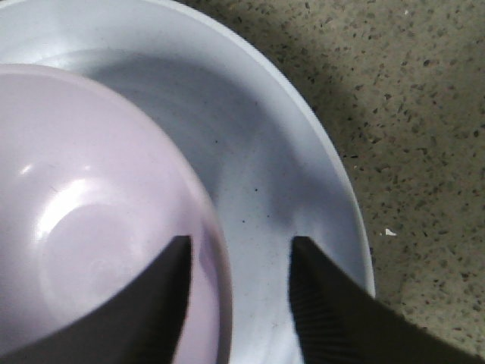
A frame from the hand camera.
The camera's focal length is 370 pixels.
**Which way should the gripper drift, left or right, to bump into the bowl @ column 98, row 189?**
Left.

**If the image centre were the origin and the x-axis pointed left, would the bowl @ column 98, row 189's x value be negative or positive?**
Positive.

